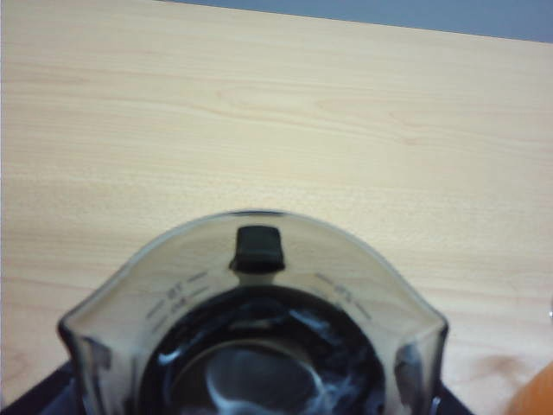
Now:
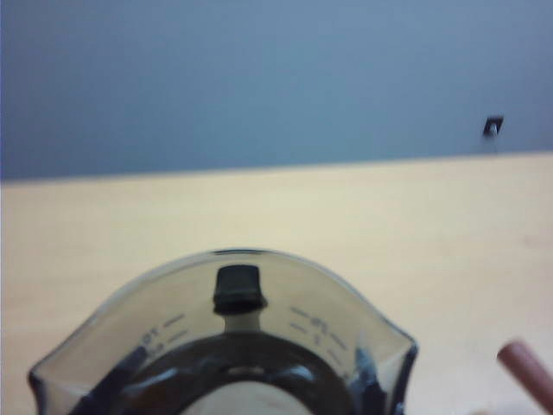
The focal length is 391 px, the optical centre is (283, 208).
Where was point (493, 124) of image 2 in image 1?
out of view
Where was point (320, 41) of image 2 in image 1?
out of view
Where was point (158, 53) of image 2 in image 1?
out of view
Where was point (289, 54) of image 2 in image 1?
out of view
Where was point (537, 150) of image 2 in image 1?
out of view
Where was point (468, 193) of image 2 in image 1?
out of view
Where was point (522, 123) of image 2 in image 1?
out of view
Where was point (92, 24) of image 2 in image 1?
out of view
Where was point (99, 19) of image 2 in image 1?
out of view
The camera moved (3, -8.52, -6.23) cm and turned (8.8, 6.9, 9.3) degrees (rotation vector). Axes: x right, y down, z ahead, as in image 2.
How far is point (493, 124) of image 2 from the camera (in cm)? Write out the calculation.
In image 1: out of view, so can't triangulate
Depth by eye: about 187.1 cm
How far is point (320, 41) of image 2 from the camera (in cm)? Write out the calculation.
In image 1: out of view, so can't triangulate
Depth by eye: about 145.4 cm
